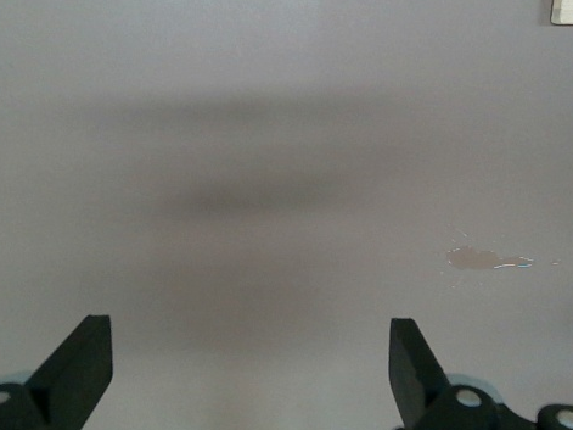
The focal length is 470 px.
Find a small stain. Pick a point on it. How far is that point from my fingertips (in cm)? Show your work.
Where the fingertips would meet: at (252, 328), depth ≈ 16.4 cm
Small stain: at (464, 257), depth ≈ 57.5 cm
Ahead = object depth − fingertip depth = 57.5 − 16.4 = 41.1 cm
Right of the fingertips ≈ 23.3 cm
Down from the fingertips ≈ 6.9 cm
Straight-line distance = √(ahead² + right² + down²) = √(41.1² + 23.3² + 6.9²) = 47.7 cm
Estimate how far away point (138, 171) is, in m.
0.519
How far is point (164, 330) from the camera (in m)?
0.575
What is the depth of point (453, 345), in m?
0.609
